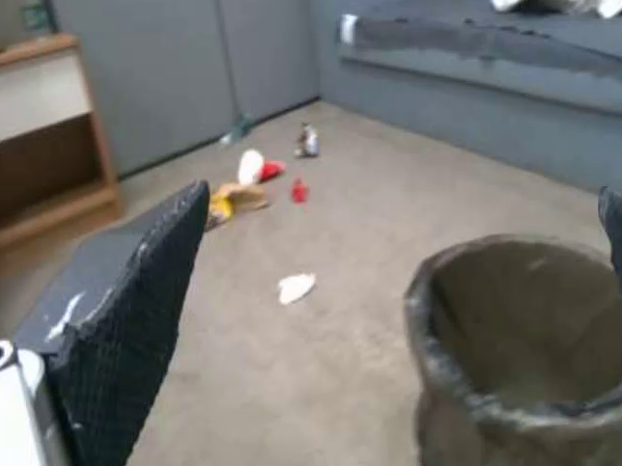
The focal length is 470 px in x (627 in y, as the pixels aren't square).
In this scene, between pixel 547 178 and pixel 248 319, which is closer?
pixel 248 319

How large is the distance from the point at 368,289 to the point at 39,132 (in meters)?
1.14

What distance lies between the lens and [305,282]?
1080 millimetres

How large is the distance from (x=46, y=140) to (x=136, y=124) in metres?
0.31

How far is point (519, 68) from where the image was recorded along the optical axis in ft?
3.80

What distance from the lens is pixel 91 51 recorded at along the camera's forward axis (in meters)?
1.63

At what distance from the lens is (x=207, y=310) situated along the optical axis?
1073 mm

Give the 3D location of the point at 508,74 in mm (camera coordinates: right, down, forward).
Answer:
(523, -313, 1195)

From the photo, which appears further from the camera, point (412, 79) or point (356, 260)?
point (412, 79)

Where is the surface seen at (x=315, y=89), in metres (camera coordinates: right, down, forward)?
(0.024, -0.475, 2.076)

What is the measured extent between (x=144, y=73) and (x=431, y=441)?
1559mm

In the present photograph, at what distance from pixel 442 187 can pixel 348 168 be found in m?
0.33

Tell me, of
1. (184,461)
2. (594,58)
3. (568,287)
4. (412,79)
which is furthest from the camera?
(412,79)

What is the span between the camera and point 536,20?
1.20 metres

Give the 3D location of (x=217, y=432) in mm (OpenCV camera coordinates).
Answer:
(-151, 247, 807)

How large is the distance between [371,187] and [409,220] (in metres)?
0.21

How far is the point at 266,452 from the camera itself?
0.76 m

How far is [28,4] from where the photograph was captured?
4.891 feet

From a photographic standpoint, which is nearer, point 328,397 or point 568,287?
point 568,287

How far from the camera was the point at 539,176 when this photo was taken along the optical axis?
123.0 centimetres

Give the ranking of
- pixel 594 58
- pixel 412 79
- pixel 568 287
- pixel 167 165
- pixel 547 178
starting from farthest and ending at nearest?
pixel 167 165 > pixel 412 79 > pixel 547 178 > pixel 594 58 > pixel 568 287

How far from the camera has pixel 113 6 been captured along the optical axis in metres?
1.62

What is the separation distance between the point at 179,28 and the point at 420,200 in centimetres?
103.7
